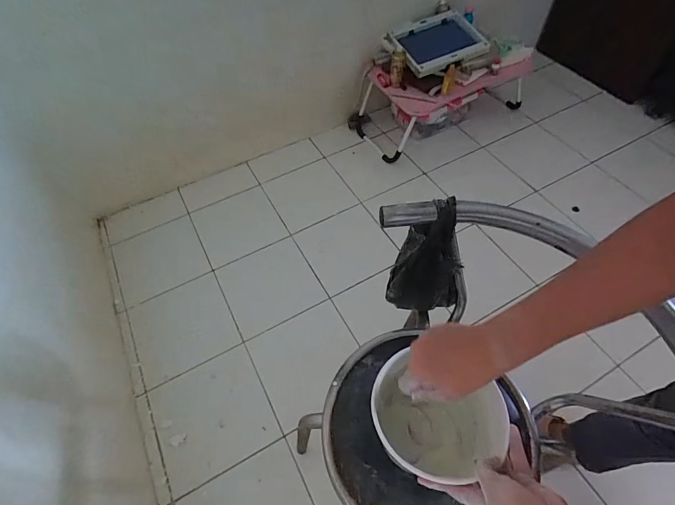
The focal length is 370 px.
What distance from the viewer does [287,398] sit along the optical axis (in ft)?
3.563

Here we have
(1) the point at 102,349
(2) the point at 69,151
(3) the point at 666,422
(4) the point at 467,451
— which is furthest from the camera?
(2) the point at 69,151

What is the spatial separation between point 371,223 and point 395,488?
3.574ft

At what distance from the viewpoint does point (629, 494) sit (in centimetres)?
78.4

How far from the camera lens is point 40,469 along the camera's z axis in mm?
636

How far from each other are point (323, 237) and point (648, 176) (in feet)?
4.448

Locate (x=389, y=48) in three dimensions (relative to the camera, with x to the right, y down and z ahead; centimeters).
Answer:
(22.1, -87.2, 159.4)

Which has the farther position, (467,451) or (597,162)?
(597,162)

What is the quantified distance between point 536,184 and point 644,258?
1493 millimetres

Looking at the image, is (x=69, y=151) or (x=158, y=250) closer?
(x=69, y=151)

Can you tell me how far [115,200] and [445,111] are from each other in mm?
1448

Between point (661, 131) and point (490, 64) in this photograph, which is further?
point (661, 131)

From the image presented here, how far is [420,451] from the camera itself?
549mm

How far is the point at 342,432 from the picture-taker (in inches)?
23.06

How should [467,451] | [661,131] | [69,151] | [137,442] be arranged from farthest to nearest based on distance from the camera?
[661,131]
[69,151]
[137,442]
[467,451]

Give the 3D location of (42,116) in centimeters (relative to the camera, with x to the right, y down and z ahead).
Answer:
(-98.6, -45.5, 125.1)

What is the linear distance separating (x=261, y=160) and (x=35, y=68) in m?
0.813

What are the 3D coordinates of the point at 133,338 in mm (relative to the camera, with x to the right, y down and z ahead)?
(-696, 294, 1276)

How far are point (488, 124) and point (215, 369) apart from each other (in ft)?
5.348

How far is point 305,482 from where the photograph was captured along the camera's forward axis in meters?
0.955

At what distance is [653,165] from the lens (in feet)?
5.038

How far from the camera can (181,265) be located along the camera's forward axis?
5.429ft

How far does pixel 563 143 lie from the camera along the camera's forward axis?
180.4cm
